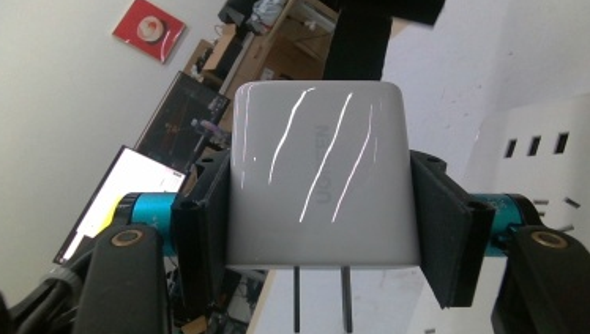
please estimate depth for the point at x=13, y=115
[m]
2.45 m.
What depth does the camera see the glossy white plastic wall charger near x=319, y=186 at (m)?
0.08 m.
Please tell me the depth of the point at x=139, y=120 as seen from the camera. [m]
2.72 m.
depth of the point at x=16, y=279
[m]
2.37 m.
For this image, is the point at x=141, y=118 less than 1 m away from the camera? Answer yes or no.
No.
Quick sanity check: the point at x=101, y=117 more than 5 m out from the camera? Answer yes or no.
No.
